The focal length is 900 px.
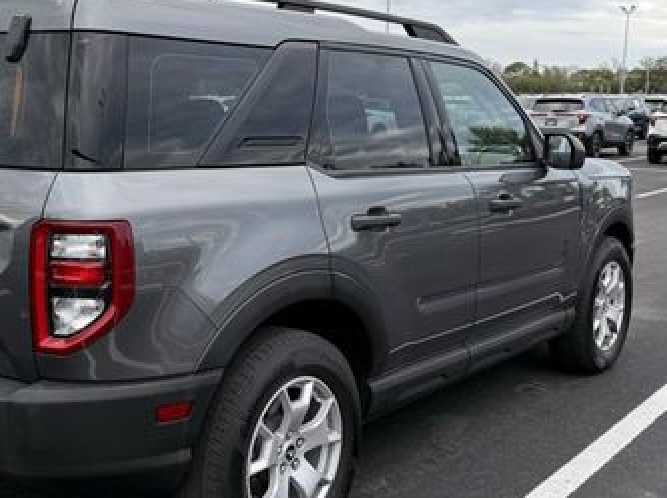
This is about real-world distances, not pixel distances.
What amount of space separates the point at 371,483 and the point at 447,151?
1413 millimetres

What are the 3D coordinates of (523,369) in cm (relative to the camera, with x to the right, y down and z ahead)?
(109, 69, 536)

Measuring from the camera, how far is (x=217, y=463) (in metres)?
2.70

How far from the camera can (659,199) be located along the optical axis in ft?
50.4

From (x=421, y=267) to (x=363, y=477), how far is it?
930 millimetres

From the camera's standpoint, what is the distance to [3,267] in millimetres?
2431

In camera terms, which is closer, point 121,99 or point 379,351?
point 121,99

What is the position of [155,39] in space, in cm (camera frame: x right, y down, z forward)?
(-54, -64, 269)

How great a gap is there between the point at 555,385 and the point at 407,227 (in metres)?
2.09

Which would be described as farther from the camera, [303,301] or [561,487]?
[561,487]

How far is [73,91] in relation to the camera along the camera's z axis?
8.21 feet

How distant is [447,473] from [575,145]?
185 centimetres

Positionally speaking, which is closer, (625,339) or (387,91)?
(387,91)

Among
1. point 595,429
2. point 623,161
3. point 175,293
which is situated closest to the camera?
point 175,293

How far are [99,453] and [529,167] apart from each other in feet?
8.94

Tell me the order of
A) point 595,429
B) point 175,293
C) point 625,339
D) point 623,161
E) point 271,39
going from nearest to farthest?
point 175,293 → point 271,39 → point 595,429 → point 625,339 → point 623,161

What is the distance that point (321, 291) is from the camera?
300 centimetres

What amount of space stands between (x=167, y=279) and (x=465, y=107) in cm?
205

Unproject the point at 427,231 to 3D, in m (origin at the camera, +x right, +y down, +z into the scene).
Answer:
(0.36, -0.07, 3.56)

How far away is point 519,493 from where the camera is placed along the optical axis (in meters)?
3.72

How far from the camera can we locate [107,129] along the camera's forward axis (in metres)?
2.50

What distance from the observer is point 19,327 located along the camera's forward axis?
2.43m

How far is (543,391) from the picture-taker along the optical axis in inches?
197
